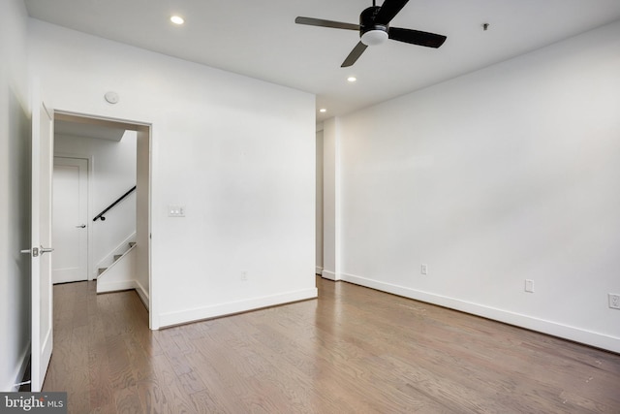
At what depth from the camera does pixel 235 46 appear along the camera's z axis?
309 cm

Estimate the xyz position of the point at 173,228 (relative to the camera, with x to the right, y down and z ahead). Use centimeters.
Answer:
(-142, 22, 330)

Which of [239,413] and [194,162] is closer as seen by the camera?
[239,413]

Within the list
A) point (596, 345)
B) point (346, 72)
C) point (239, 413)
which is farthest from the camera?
point (346, 72)

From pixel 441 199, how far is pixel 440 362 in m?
2.06

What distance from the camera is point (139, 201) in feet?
15.7

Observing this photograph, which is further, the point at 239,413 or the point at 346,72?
the point at 346,72

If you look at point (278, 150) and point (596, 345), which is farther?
point (278, 150)

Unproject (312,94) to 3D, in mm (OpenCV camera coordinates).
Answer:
(33, -1537, 4332)

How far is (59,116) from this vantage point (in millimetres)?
2861

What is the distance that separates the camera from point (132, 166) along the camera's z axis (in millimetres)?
6012

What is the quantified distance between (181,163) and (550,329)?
13.2 ft

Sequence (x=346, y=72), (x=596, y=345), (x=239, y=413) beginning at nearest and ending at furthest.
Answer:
(x=239, y=413)
(x=596, y=345)
(x=346, y=72)

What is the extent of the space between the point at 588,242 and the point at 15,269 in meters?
4.56

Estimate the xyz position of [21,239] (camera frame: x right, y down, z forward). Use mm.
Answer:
(-2083, 238, 2289)

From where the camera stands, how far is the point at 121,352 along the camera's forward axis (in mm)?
2658

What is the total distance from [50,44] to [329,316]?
3704 millimetres

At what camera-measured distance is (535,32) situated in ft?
9.27

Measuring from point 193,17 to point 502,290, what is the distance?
3.99 m

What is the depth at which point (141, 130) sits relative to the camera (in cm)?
342

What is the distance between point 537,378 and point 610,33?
2931 mm

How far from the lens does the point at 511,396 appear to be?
206cm

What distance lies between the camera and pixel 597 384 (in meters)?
2.21
